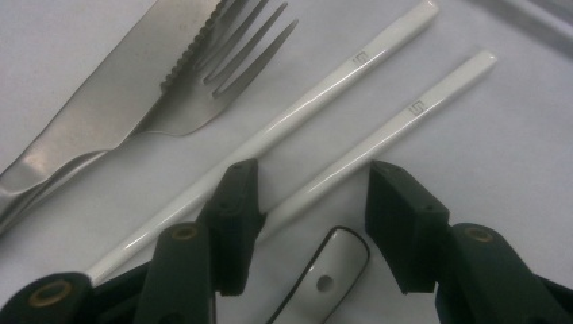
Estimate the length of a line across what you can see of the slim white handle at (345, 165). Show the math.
Real size ≈ 10.7 cm
Opposite edges: (262, 229), (492, 55)
Size in pixels = sqrt((492 - 262)^2 + (229 - 55)^2) = 288 px
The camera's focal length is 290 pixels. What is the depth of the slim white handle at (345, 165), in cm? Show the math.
Depth = focal length * real size / size in pixels = 290 * 10.7 / 288 = 10.8 cm
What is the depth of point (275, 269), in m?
0.111
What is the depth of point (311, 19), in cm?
10.8
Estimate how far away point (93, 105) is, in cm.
9.7
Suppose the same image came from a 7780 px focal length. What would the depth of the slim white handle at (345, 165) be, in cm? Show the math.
Depth = focal length * real size / size in pixels = 7780 * 10.7 / 288 = 289.0 cm
